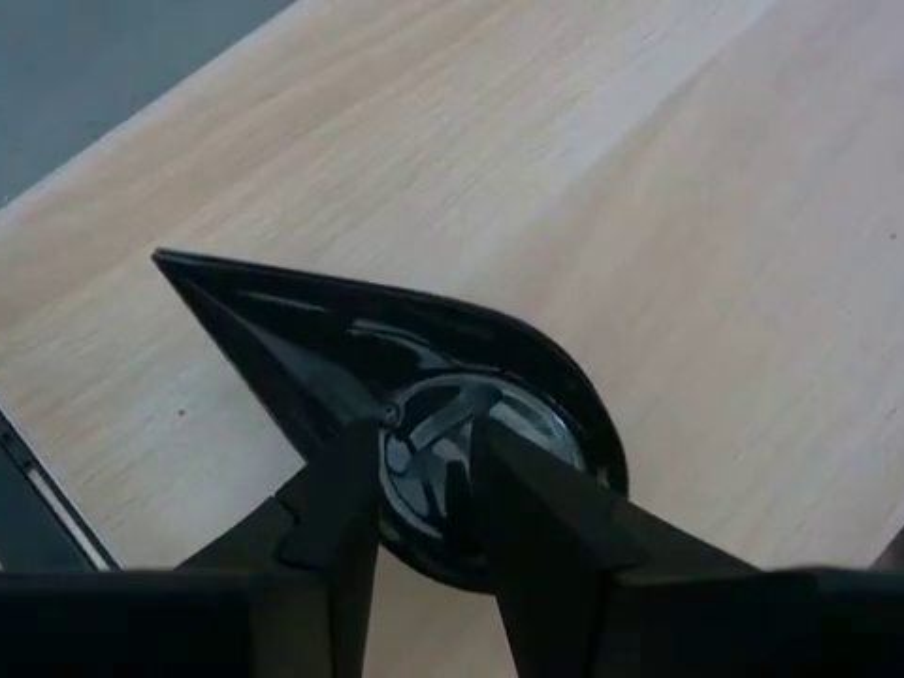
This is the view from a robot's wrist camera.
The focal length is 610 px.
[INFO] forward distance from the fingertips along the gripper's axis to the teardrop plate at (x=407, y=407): 5 millimeters.
